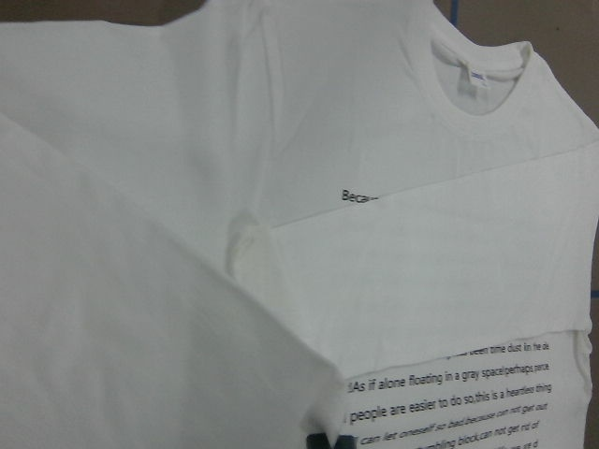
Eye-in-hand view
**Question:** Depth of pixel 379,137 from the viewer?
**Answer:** 33.4 cm

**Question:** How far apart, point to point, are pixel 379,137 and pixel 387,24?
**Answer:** 9.1 cm

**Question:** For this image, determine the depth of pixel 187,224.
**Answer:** 26.6 cm

